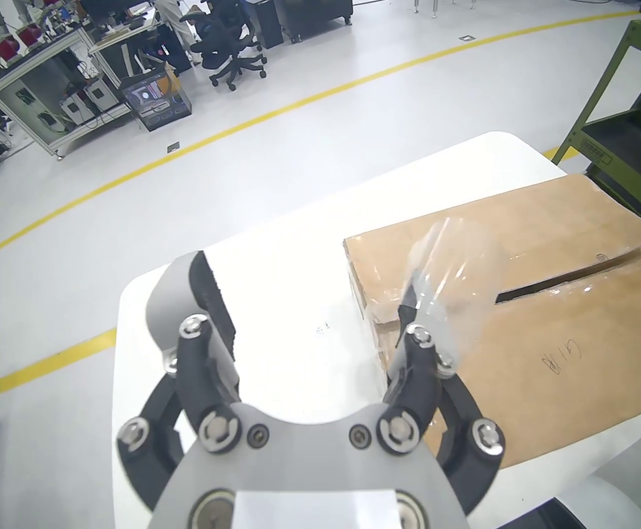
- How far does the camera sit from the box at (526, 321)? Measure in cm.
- 20.7 centimetres
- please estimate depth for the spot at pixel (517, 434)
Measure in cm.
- 17.5 centimetres
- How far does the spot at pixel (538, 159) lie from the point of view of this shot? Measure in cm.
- 51.1 centimetres
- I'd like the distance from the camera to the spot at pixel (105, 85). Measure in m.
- 2.176 metres
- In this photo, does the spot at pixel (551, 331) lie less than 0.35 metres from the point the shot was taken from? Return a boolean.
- true
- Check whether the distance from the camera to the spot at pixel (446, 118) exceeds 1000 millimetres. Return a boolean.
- true
